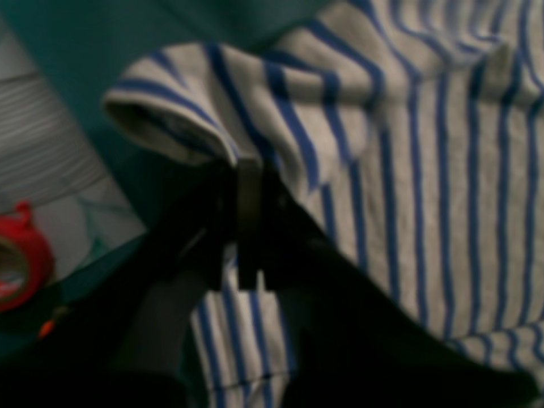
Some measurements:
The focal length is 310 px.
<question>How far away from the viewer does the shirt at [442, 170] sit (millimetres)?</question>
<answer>167 mm</answer>
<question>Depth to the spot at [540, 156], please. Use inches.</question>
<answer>7.0 in</answer>
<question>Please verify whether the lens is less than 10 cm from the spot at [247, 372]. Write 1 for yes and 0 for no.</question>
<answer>0</answer>
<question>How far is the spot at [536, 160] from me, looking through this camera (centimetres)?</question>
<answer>17.8 cm</answer>
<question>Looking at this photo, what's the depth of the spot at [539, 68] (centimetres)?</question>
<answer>16.5 cm</answer>
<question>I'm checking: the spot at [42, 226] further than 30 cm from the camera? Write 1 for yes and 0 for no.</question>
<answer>0</answer>
